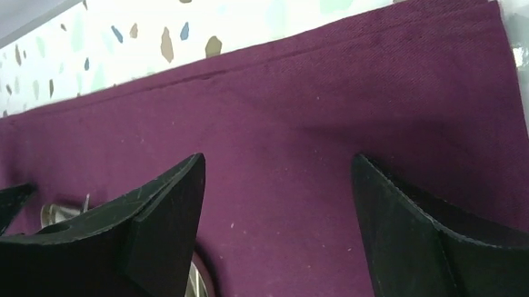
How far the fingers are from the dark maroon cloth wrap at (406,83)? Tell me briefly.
Looks like 0.060 metres.
